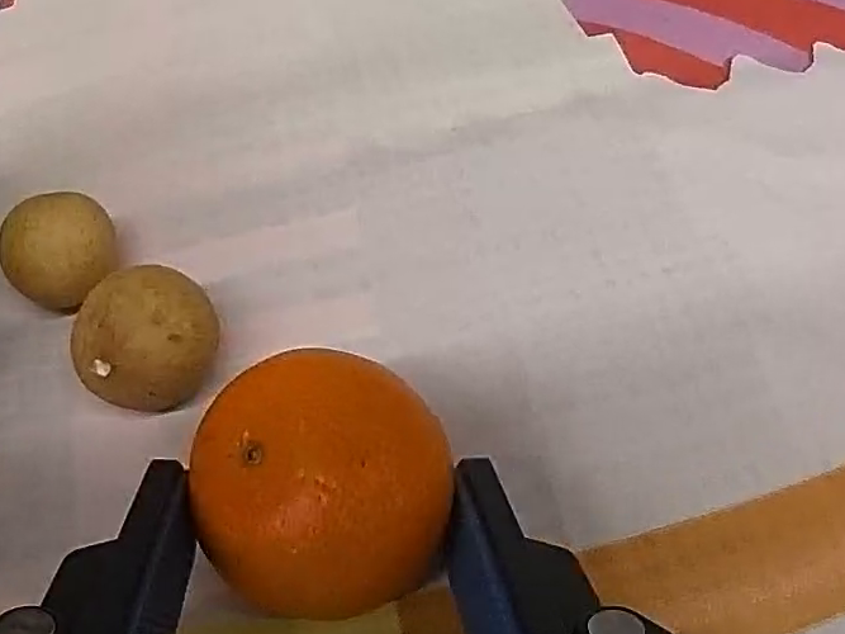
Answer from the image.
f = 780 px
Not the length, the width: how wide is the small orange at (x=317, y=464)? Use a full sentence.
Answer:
Side to side, the width of the small orange at (x=317, y=464) is about 37 millimeters.
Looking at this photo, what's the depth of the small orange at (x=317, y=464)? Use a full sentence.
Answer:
The distance from the camera to the small orange at (x=317, y=464) is 100 millimeters.
